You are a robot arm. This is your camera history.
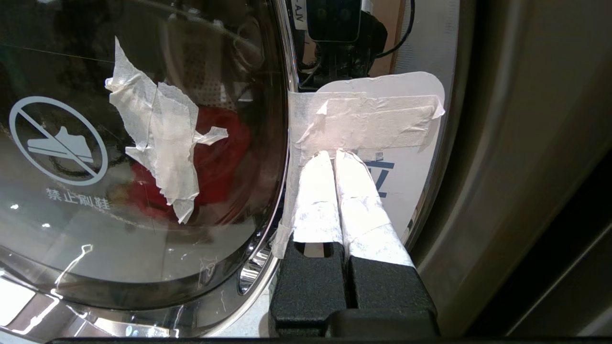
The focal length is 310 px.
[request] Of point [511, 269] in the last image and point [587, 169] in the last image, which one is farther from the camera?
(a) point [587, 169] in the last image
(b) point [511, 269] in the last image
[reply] b
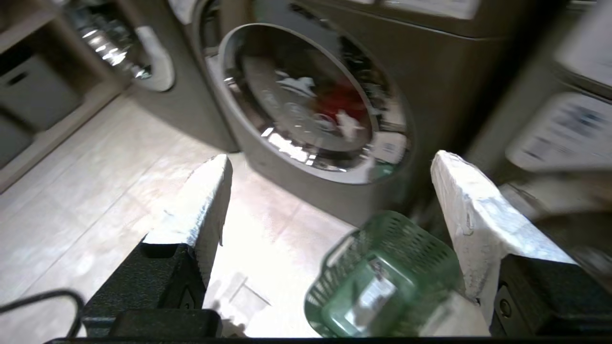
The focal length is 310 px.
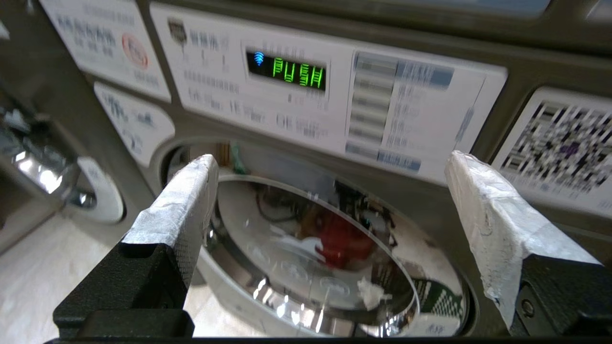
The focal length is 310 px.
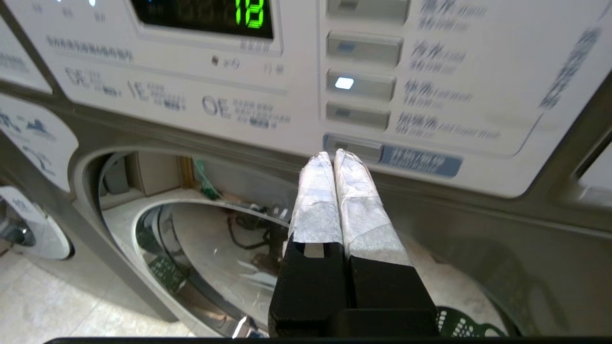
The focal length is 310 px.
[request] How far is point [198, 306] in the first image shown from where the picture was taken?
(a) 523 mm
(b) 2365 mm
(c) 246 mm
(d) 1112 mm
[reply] c
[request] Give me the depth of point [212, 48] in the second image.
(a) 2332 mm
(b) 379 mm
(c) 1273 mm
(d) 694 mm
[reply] d
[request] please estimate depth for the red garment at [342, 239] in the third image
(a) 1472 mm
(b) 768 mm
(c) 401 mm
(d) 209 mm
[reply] c
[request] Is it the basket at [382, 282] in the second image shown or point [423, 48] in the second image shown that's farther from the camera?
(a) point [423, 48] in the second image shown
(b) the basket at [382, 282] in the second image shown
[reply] b
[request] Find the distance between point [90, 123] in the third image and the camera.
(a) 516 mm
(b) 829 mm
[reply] a
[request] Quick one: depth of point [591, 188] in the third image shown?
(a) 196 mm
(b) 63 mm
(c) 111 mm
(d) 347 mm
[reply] a
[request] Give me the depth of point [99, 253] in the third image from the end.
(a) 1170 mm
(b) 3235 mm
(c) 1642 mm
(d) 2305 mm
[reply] a
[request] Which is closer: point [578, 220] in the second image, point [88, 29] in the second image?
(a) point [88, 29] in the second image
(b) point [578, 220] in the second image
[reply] b
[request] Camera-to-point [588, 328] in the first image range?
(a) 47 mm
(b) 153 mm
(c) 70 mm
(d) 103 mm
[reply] b
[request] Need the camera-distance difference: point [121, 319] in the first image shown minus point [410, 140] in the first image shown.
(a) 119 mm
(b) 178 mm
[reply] a
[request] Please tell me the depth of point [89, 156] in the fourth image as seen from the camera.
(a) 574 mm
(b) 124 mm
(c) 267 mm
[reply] c
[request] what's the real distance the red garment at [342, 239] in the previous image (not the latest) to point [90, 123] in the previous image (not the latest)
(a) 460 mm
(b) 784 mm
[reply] a
